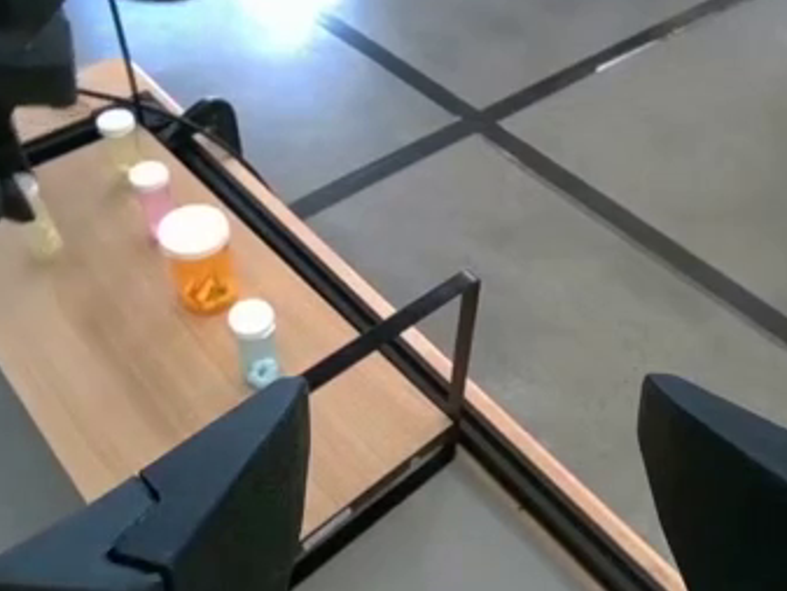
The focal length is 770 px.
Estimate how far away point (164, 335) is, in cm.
50.9
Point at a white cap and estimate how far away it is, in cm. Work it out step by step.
Position in the image: (194, 225)
Opposite edges: (157, 239), (228, 225)
Apparent span = √((228 − 157)² + (239 − 225)²) = 72 px
Real span ≈ 4.5 cm
Distance from the camera = focal length × real span / apparent span = 770 × 4.5 / 72 = 48.1 cm
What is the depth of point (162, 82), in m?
2.248
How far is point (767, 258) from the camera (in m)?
1.837
